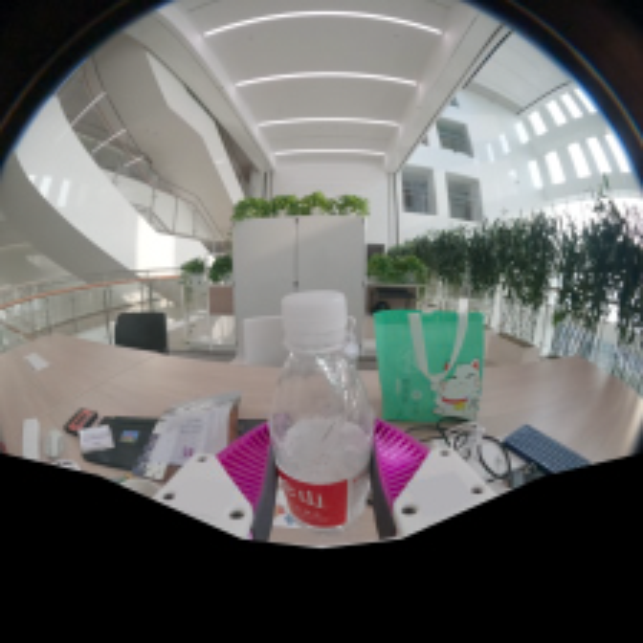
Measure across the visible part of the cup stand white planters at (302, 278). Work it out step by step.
Physical size ≈ 150.5 cm
Edge pixels: (234, 284), (366, 274)
Size in pixels = √((366 − 234)² + (284 − 274)²) = 132 px
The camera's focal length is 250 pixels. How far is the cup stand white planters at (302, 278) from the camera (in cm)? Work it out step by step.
Depth = focal length × physical size ÷ size in pixels = 250 × 150.5 ÷ 132 = 285.0 cm
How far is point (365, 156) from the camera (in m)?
6.742
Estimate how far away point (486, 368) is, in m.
0.831
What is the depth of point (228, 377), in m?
0.761
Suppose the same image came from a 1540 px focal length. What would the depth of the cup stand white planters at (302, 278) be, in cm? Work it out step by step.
Depth = focal length × physical size ÷ size in pixels = 1540 × 150.5 ÷ 132 = 1755.8 cm
